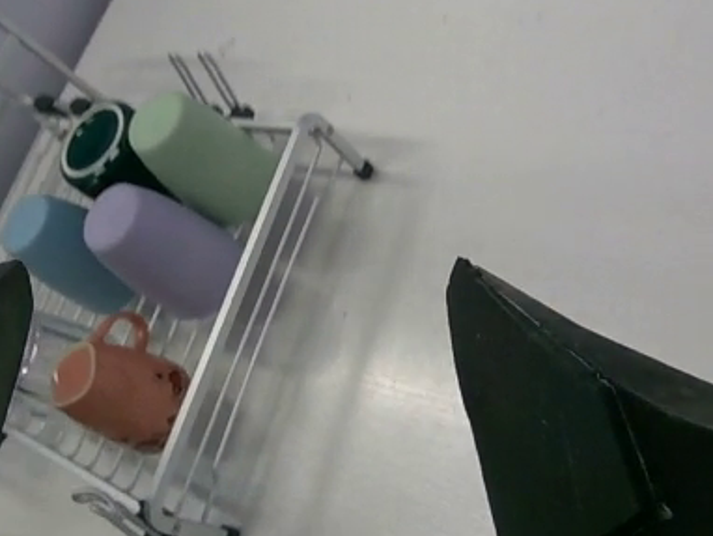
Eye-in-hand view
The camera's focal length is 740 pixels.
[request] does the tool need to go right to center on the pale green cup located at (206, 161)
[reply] no
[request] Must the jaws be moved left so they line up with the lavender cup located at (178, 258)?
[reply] yes
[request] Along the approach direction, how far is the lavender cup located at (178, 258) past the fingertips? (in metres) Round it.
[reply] 0.21 metres
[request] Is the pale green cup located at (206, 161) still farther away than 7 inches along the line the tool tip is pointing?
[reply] yes
